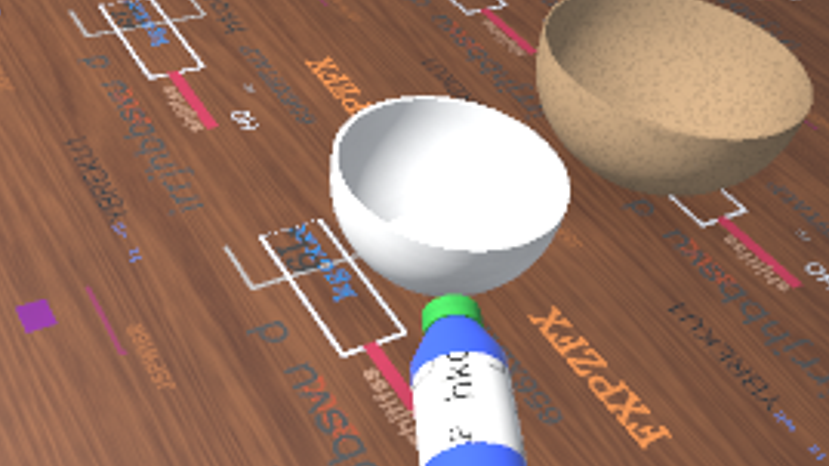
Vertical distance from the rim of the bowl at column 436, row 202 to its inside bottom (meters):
0.062
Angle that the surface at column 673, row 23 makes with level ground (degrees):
82
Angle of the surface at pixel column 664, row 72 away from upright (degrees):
37
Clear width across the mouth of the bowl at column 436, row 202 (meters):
0.121
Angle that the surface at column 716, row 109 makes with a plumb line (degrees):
42
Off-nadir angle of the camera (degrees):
48
